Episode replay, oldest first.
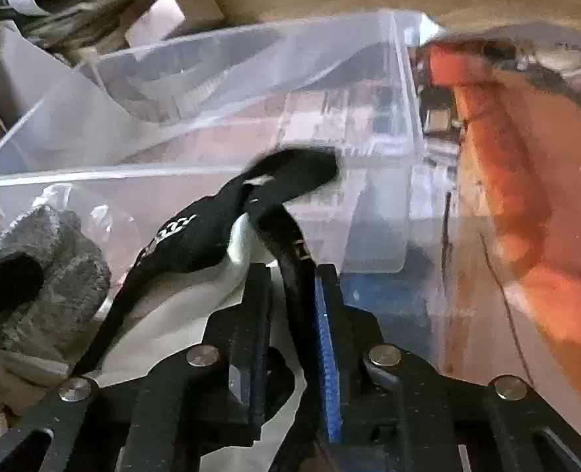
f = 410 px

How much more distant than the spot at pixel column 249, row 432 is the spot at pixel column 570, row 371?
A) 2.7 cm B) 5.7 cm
B) 5.7 cm
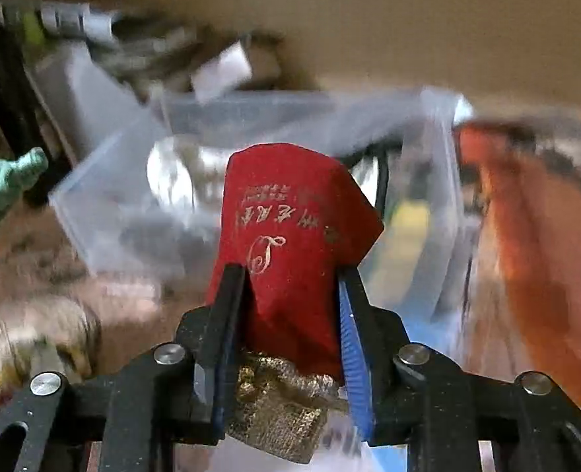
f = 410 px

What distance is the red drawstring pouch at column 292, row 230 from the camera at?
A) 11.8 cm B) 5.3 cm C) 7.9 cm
A) 11.8 cm
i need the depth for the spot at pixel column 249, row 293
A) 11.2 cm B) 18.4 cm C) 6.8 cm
A) 11.2 cm
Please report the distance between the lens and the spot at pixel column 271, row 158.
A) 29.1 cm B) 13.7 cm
B) 13.7 cm
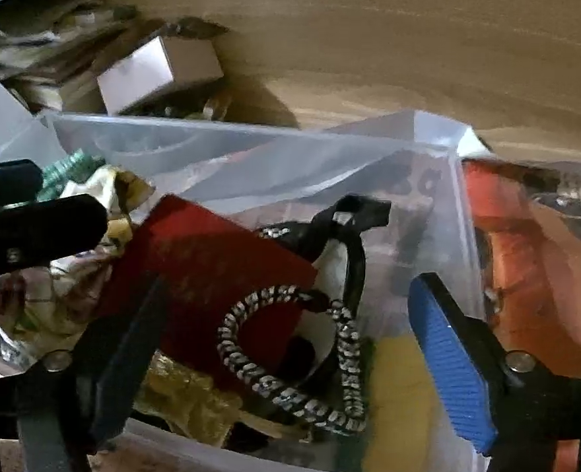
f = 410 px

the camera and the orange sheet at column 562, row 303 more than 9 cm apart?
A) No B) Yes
B) Yes
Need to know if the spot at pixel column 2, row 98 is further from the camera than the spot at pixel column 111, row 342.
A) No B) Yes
B) Yes
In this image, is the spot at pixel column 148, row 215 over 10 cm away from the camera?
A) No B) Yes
B) Yes
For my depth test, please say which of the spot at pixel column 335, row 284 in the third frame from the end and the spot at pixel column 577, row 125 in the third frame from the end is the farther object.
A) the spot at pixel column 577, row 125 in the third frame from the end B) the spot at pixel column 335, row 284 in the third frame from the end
A) the spot at pixel column 577, row 125 in the third frame from the end
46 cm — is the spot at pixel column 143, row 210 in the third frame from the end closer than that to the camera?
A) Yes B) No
A) Yes
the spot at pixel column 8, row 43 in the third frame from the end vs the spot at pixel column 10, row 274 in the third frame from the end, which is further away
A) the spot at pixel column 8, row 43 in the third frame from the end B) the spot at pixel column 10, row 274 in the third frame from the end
A) the spot at pixel column 8, row 43 in the third frame from the end
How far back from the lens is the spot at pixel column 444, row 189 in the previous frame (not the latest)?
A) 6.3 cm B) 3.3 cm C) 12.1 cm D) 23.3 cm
D) 23.3 cm
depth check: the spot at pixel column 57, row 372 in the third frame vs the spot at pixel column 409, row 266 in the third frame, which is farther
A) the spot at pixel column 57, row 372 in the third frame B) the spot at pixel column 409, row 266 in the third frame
B) the spot at pixel column 409, row 266 in the third frame
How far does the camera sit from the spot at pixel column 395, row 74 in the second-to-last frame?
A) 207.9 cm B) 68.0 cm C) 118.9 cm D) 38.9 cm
D) 38.9 cm
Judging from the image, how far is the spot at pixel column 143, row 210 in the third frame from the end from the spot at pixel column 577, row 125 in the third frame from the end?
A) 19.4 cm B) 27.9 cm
B) 27.9 cm
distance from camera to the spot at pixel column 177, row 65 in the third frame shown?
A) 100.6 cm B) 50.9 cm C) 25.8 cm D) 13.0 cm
C) 25.8 cm
